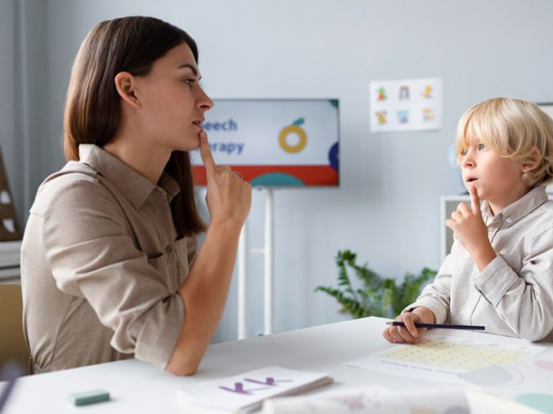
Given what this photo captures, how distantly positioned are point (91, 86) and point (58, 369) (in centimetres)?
52

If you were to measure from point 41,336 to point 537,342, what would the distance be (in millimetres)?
892

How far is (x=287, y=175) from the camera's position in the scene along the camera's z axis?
12.1ft

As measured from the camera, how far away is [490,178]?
1640mm

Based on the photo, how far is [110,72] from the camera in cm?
141

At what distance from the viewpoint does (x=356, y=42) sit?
3901 millimetres

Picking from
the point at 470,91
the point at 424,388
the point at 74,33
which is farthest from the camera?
the point at 74,33

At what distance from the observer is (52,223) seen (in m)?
1.25

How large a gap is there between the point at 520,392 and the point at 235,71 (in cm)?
337

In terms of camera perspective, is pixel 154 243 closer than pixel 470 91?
Yes

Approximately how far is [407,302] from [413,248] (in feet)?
1.03

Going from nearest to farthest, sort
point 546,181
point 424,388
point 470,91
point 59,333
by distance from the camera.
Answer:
point 424,388, point 59,333, point 546,181, point 470,91

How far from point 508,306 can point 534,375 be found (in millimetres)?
330

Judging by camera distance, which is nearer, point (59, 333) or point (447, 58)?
point (59, 333)

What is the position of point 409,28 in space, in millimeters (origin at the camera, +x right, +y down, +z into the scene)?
(665, -893, 3781)

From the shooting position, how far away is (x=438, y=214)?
147 inches

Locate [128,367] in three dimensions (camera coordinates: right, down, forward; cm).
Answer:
(-23, 25, 121)

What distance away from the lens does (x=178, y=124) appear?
1.45 metres

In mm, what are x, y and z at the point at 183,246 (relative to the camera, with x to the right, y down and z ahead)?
(-202, 86, 1672)

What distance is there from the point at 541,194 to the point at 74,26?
11.8 feet

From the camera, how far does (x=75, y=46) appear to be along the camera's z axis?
457 cm

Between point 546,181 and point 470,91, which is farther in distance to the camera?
point 470,91

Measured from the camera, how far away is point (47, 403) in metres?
1.00
